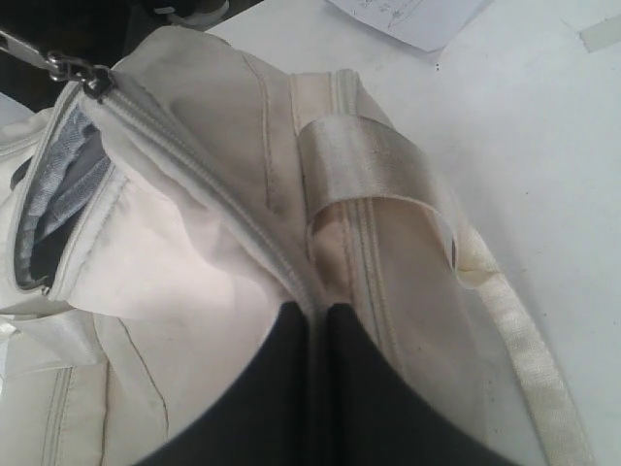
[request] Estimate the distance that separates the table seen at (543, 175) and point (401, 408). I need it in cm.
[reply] 22.8 cm.
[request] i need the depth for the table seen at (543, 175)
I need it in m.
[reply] 0.264 m.
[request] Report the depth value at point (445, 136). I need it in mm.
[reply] 307 mm.
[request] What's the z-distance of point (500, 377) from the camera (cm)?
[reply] 23.2 cm.
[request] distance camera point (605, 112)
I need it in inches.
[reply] 10.3 in.
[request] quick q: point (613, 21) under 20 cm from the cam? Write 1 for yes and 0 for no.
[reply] 0
